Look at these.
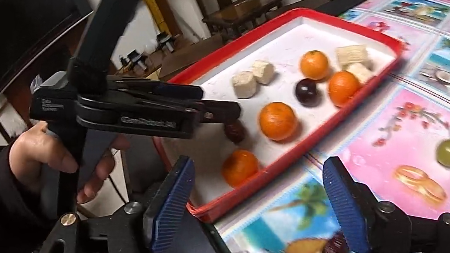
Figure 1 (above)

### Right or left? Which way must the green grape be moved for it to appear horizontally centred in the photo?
left

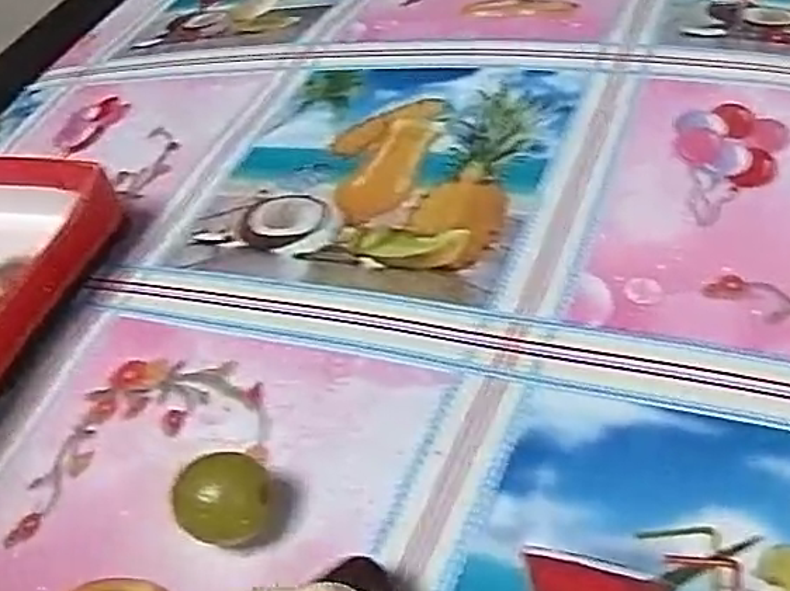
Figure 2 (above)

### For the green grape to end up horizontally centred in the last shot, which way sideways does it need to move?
right

